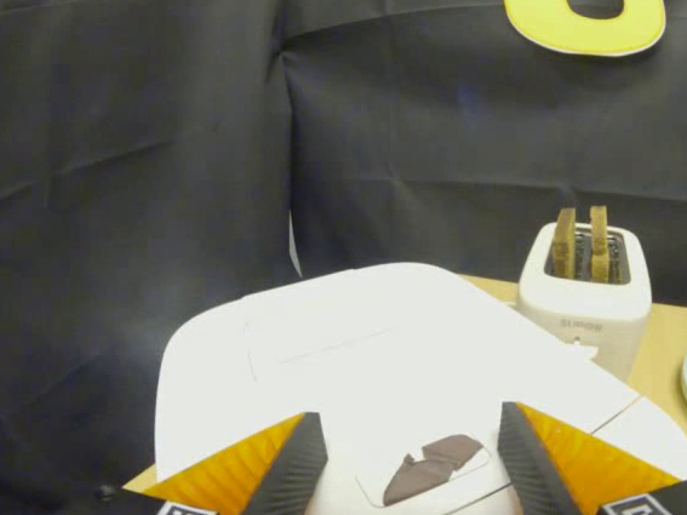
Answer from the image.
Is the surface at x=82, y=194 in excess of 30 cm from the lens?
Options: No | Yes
Yes
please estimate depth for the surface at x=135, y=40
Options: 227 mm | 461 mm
461 mm
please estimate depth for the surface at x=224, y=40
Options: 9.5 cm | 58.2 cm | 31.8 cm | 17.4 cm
58.2 cm
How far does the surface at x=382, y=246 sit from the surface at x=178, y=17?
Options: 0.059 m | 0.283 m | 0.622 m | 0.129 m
0.622 m
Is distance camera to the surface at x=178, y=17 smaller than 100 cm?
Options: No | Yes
Yes
